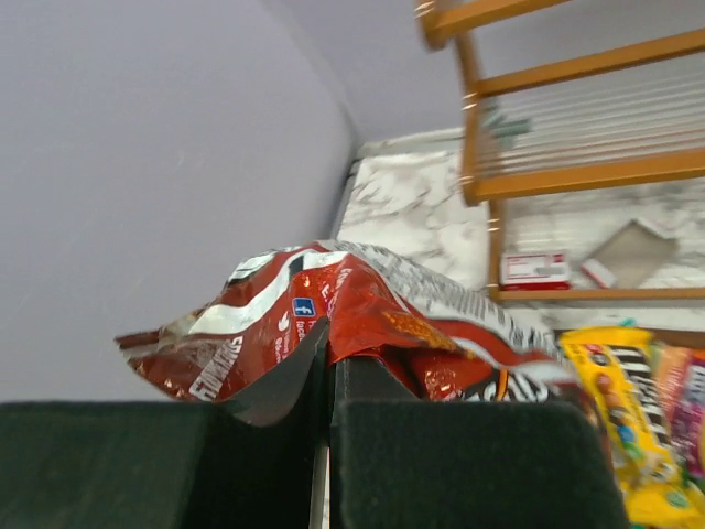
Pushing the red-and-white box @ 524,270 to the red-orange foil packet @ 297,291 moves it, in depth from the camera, closer
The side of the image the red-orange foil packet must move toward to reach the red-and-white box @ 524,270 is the right.
